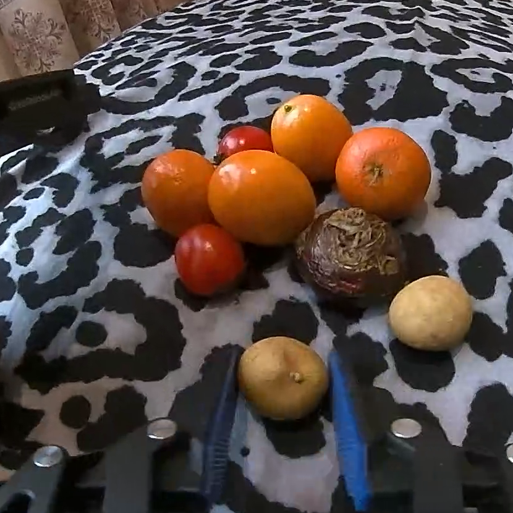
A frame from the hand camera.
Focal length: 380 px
If a scanner swept across the photo starting from its right edge, which would it reach first, the dark wrinkled fruit at pixel [351, 255] or the red tomato at pixel [210, 261]?
=> the dark wrinkled fruit
Loading items starting from the right side of the image, is the red tomato at pixel [210, 261] loaded after or before the dark wrinkled fruit at pixel [351, 255]?
=> after
